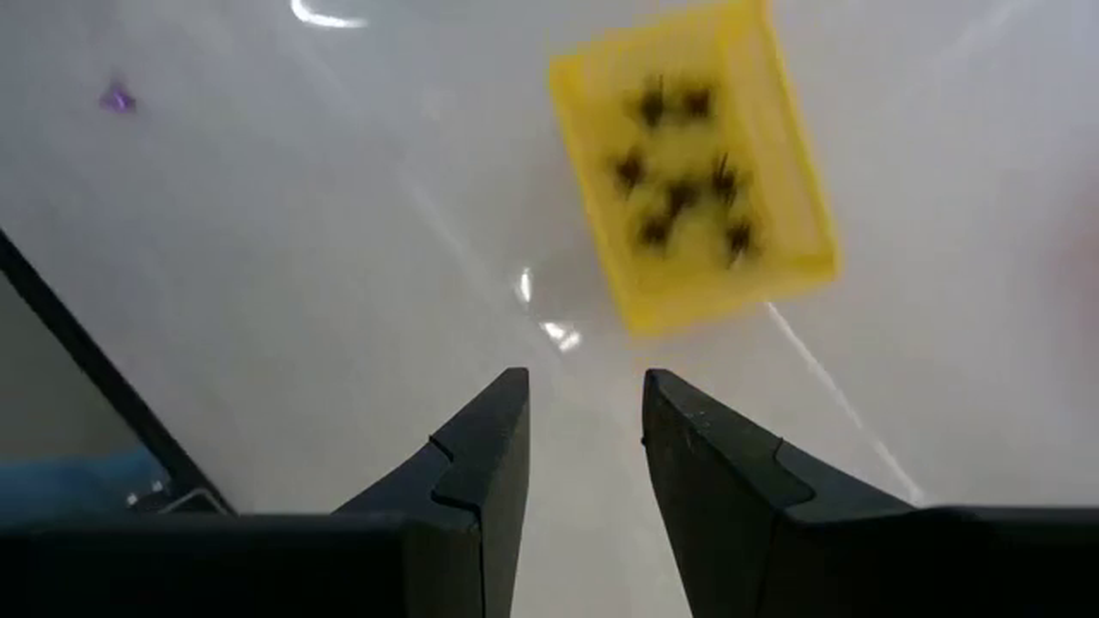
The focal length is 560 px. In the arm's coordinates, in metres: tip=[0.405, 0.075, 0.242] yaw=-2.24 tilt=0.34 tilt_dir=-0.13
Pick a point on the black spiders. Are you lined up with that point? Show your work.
Black spiders: pixel (682, 193)
Spot straight below the gripper: (629, 318)
Error right in the image ≈ 0.030 m
Error up in the image ≈ 0.071 m
Image right, in the arm's axes = (cos(yaw), sin(yaw)) = (cos(-2.24), sin(-2.24)) = (-0.620, -0.784)
Image up, in the arm's axes = (-sin(yaw), cos(yaw)) = (0.784, -0.620)
Move = error right × image right + error up × image up = 0.030 × (-0.620, -0.784) + 0.071 × (0.784, -0.620) = (0.037, -0.068) m
New position = tip + move = (0.405, 0.075) + (0.037, -0.068) = (0.442, 0.007) m
Distance to move = √(0.037² + (-0.068)²) = 0.077 m
Lined up (within 0.02 m)? 0.077 ≥ 0.02, so no
